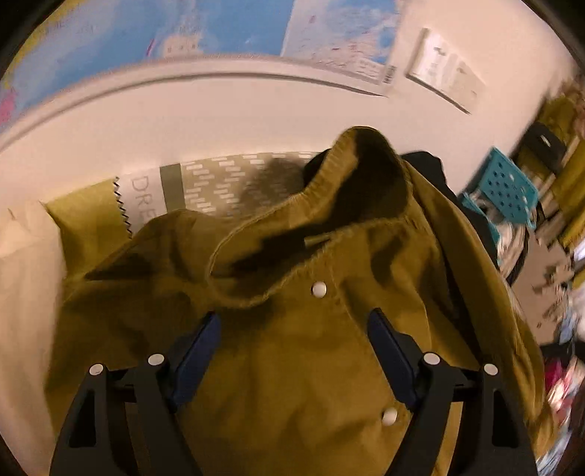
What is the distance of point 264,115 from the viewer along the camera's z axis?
20.8 centimetres

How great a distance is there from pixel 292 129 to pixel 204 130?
0.10 m

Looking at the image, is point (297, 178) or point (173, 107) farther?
point (297, 178)

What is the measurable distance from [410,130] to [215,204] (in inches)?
12.27

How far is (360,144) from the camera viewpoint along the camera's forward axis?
0.513ft

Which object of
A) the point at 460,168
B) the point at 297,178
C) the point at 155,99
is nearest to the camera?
the point at 155,99

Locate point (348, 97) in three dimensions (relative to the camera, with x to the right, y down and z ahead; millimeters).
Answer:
(65, -164, 223)

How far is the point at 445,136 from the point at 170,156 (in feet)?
1.52

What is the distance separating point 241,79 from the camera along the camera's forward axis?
0.17 m

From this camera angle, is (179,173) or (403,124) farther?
(403,124)

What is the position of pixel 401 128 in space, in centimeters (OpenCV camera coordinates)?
(16.7, -17.1, 29.3)

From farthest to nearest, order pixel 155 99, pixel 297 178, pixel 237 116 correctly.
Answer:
pixel 297 178, pixel 237 116, pixel 155 99

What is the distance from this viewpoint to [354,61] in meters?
0.18

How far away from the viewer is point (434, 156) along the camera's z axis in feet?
1.20

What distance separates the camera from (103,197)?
169 millimetres

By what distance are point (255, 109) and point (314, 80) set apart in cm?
6.8

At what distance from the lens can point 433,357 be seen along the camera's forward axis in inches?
2.53

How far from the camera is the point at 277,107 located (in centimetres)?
20.6

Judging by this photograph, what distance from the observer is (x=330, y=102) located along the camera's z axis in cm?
22.2

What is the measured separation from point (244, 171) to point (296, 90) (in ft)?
0.34

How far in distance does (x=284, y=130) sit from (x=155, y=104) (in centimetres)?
14.1

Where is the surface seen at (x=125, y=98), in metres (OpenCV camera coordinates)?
(-0.141, -0.121, 0.126)

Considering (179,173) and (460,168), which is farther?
(460,168)
